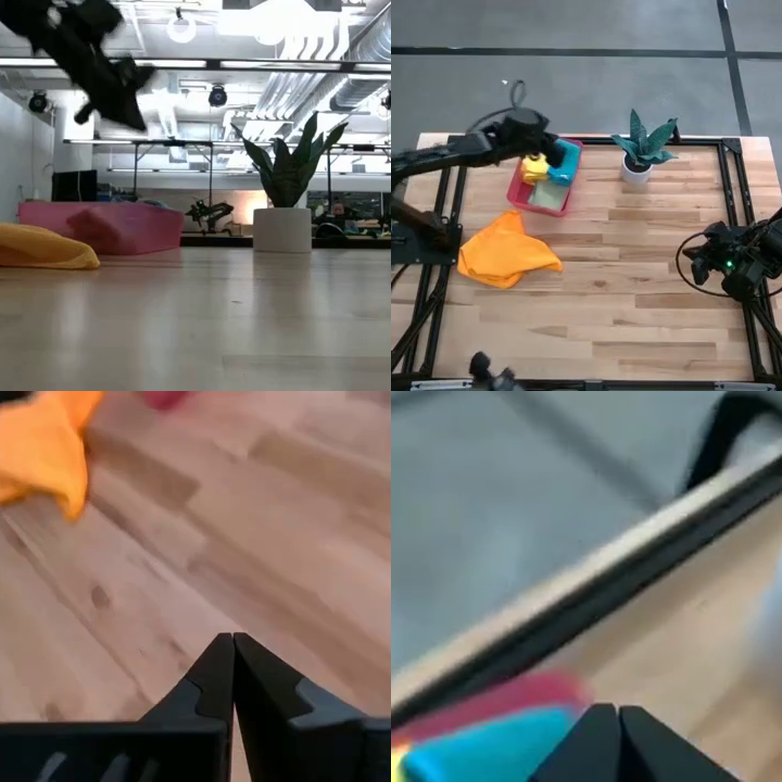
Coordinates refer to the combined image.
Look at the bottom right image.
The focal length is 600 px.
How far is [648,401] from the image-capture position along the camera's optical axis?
1.873m

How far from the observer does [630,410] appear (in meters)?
1.826

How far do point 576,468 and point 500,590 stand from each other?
0.468 m

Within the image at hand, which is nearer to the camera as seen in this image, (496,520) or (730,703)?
(730,703)

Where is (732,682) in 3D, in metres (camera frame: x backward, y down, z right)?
(-0.357, 0.057, 0.086)

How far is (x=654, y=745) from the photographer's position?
84 mm

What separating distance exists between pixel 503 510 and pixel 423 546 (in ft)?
0.730

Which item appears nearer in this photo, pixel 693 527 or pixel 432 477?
pixel 693 527

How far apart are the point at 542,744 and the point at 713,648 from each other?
0.556 feet

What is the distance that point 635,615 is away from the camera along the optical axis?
0.377 m

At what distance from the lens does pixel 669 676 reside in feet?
1.159

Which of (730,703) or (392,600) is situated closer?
(730,703)

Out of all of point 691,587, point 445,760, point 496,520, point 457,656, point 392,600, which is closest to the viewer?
point 445,760

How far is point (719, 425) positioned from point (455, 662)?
31.7cm

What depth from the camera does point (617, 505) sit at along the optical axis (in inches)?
60.98

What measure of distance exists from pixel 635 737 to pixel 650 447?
1.692 m

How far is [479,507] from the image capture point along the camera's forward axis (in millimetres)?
1486

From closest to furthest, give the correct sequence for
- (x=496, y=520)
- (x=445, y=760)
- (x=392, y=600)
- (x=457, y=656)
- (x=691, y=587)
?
(x=445, y=760) → (x=457, y=656) → (x=691, y=587) → (x=392, y=600) → (x=496, y=520)

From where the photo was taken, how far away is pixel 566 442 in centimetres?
169.8

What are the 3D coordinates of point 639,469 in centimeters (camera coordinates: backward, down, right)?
(-165.4, -31.0, 14.1)

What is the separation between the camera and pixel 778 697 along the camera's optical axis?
0.355m

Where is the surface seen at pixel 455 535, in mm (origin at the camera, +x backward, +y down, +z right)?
(-1416, -117, -308)

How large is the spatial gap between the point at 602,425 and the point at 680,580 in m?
1.434
